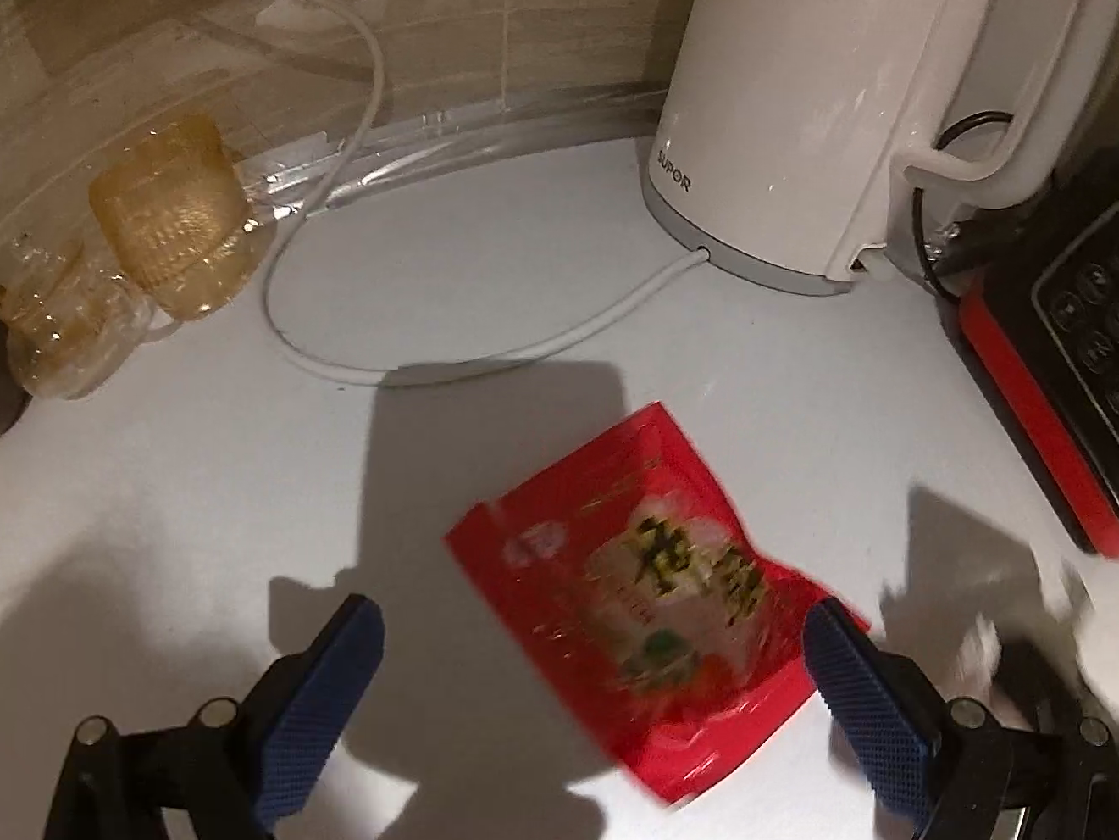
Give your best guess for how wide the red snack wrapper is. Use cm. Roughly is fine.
8 cm
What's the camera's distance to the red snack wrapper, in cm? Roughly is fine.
16 cm
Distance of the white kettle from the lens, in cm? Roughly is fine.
17 cm
